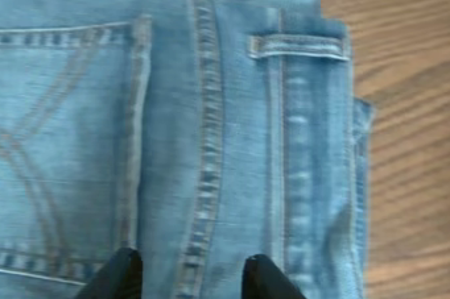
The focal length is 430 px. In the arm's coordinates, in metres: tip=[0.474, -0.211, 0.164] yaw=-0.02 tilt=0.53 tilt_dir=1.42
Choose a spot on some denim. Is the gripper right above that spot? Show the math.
Denim: pixel (69, 117)
Spot straight below the gripper: (172, 193)
Offset right in the image ≈ -0.064 m
Offset up in the image ≈ 0.045 m
Image right, in the arm's axes = (cos(yaw), sin(yaw)) = (cos(-0.02), sin(-0.02)) = (1.000, -0.020)
Image up, in the arm's axes = (-sin(yaw), cos(yaw)) = (0.020, 1.000)
Move = offset right * image right + offset up * image up = -0.064 * (1.000, -0.020) + 0.045 * (0.020, 1.000) = (-0.063, 0.046) m
New position = tip + move = (0.474, -0.211) + (-0.063, 0.046) = (0.411, -0.165) m
Distance to move = sqrt((-0.063)^2 + 0.046^2) = 0.078 m
Lined up (within 0.02 m)? 0.078 >= 0.02, so no
